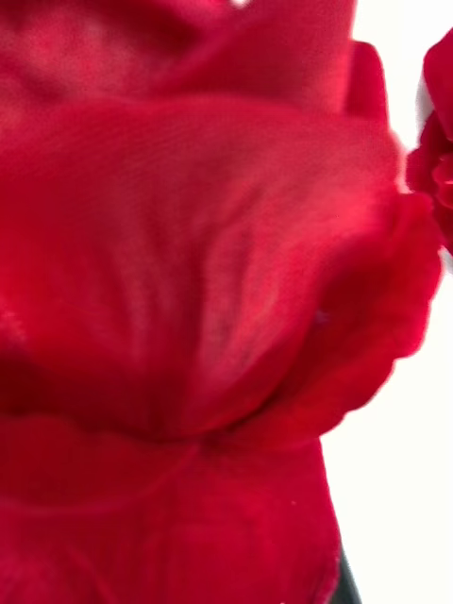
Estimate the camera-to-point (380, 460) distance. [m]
0.110 meters

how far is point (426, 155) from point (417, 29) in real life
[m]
0.025 meters

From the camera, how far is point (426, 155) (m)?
0.084 meters

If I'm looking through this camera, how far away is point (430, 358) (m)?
0.100 meters

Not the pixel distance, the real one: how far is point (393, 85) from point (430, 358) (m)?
0.069 meters

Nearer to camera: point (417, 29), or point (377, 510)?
Point (417, 29)

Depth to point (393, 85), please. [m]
0.080 meters

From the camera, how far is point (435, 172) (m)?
0.080 meters

